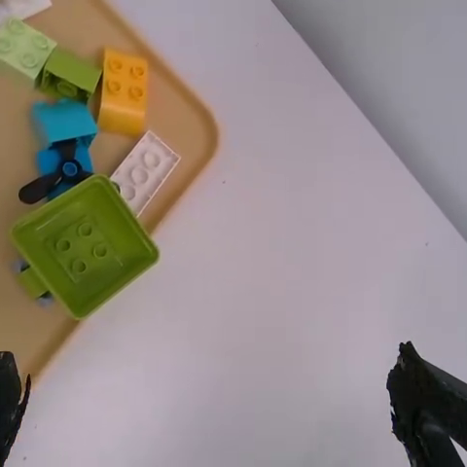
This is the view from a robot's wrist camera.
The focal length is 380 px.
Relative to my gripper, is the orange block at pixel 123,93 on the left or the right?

Left.

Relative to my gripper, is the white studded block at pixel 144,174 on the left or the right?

Left.

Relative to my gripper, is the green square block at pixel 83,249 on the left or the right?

Left.

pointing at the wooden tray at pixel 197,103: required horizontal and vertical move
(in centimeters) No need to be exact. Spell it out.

Zero centimetres to the left and three centimetres up.

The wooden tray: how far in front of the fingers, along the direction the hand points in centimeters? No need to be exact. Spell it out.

Twenty-five centimetres.

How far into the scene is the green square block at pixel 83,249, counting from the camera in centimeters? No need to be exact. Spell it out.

Twenty-four centimetres.

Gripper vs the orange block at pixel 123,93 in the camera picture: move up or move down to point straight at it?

Up.

